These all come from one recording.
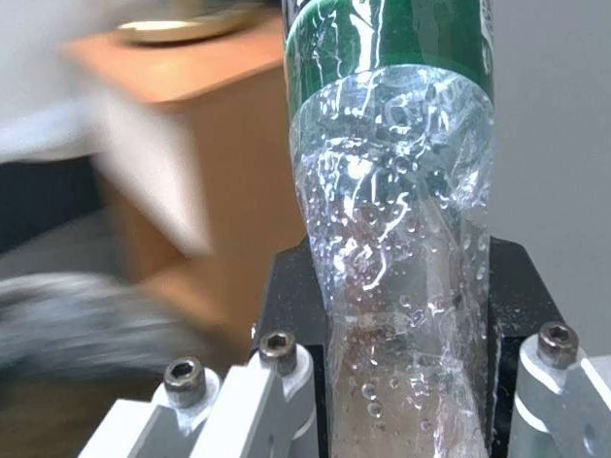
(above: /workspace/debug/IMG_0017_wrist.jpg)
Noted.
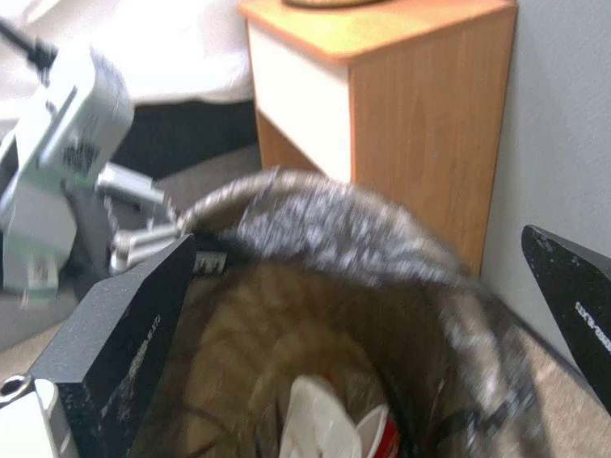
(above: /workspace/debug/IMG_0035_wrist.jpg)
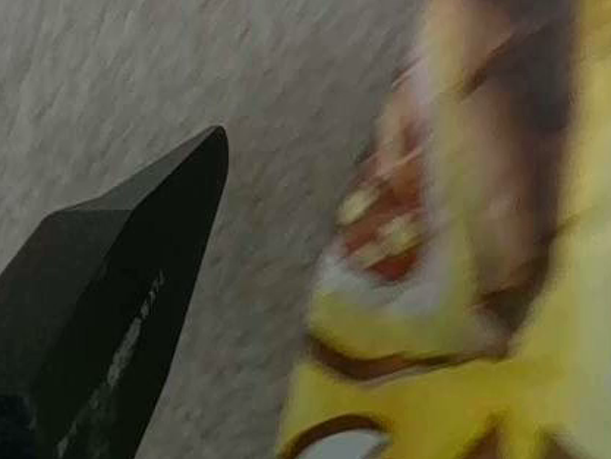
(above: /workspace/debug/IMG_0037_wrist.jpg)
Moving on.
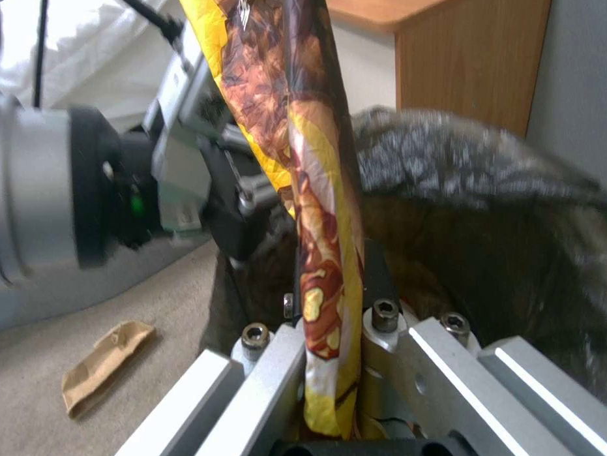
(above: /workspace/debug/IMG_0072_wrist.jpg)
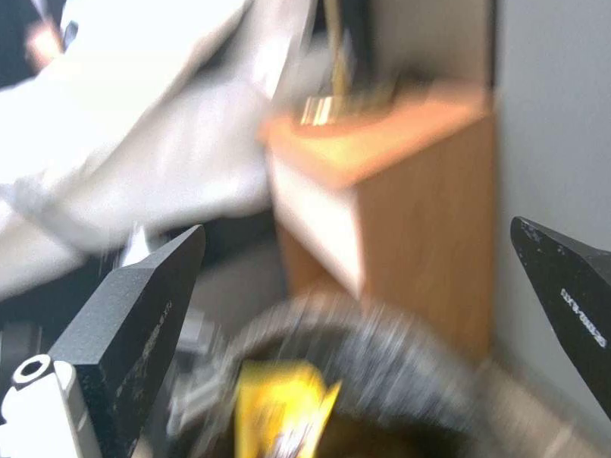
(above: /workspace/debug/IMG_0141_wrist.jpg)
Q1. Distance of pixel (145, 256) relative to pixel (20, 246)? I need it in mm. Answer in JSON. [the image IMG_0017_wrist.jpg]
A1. {"answer_mm": 228}

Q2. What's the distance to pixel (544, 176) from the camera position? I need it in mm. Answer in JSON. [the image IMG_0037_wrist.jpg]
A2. {"answer_mm": 106}

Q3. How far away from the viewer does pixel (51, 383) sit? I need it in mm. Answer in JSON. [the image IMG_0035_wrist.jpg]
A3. {"answer_mm": 72}

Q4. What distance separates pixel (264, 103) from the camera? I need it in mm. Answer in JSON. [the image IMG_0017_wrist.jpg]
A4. {"answer_mm": 592}

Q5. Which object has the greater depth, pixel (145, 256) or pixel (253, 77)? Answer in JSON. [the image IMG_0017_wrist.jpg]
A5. {"answer": "pixel (145, 256)"}

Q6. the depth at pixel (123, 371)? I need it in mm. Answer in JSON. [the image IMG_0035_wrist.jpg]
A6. {"answer_mm": 85}

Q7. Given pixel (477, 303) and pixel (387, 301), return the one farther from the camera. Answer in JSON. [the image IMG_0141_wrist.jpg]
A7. {"answer": "pixel (477, 303)"}

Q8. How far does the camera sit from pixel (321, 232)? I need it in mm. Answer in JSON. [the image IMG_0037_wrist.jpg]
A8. {"answer_mm": 167}

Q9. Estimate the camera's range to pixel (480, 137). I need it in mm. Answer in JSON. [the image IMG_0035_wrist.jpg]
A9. {"answer_mm": 641}

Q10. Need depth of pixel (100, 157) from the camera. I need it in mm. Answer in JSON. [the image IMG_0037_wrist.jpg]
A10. {"answer_mm": 194}

